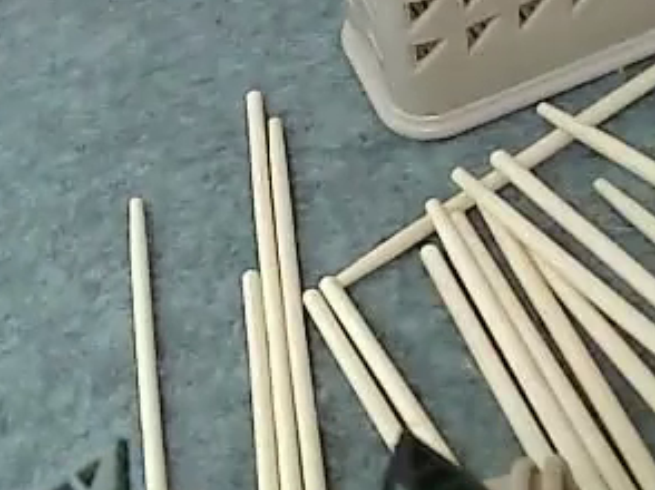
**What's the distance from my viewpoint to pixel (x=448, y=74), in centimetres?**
30.7 cm

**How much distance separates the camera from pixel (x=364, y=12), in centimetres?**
31.3 cm

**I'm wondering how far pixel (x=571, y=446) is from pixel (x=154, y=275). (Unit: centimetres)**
13.6 cm

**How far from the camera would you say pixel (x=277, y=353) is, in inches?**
11.1 in

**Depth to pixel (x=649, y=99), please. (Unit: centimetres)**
31.6 cm

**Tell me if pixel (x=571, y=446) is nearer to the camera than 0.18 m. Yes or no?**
no

